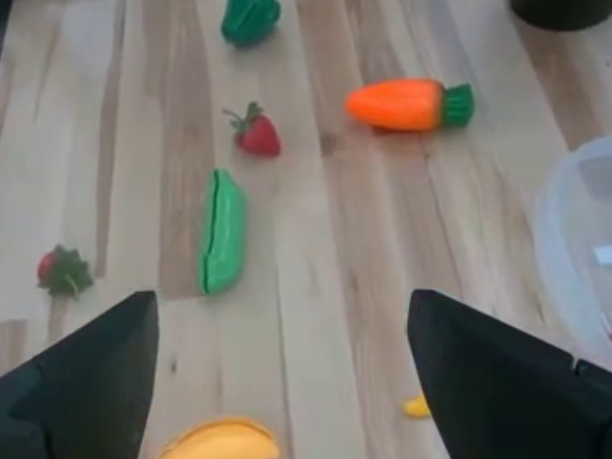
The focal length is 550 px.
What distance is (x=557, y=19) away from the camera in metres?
0.461

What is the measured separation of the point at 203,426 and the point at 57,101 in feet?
1.142

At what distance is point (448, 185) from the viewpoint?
1.368 ft

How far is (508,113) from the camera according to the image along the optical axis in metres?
0.441

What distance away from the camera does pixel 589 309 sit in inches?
12.57

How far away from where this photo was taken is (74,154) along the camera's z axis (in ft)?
1.531

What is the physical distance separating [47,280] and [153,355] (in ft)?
1.090

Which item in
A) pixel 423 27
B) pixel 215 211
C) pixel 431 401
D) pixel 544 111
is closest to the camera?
pixel 431 401

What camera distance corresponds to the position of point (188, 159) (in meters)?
0.452

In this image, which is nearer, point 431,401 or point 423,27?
point 431,401

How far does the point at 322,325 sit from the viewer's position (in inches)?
14.79

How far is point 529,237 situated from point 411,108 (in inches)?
4.78

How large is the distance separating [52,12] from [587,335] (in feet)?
1.898

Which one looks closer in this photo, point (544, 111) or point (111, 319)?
point (111, 319)

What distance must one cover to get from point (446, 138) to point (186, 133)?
213mm

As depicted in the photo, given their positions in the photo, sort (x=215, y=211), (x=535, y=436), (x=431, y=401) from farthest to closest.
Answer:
(x=215, y=211) > (x=431, y=401) > (x=535, y=436)

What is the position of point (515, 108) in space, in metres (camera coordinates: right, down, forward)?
(0.160, -0.094, 0.442)

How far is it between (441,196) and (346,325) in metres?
0.120

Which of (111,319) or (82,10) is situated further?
(82,10)

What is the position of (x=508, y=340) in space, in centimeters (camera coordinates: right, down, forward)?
(2.9, 1.6, 8.5)

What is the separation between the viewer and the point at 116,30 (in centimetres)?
53.7

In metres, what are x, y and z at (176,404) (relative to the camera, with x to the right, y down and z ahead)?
(-0.087, 0.117, 0.359)

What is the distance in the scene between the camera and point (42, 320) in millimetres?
395
